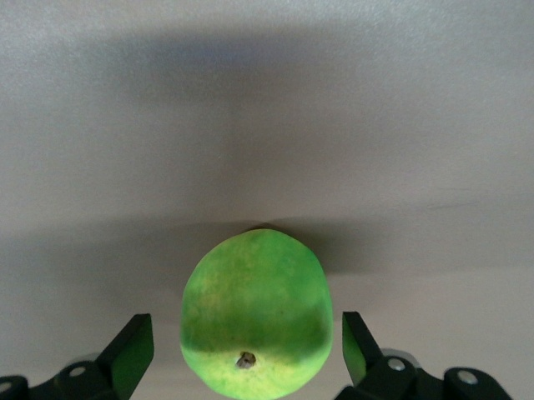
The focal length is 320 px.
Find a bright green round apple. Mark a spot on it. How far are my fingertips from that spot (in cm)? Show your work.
Where the fingertips would meet: at (247, 318), depth ≈ 16.4 cm
Bright green round apple: at (256, 325), depth ≈ 13.6 cm
Ahead = object depth - fingertip depth = 13.6 - 16.4 = -2.8 cm
Right of the fingertips ≈ 0.6 cm
Down from the fingertips ≈ -0.7 cm
Distance = √(ahead² + right² + down²) = √((-2.8)² + 0.6² + (-0.7)²) = 2.9 cm
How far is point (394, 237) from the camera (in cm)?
18.3
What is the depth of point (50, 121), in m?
0.167
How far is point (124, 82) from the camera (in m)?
0.155
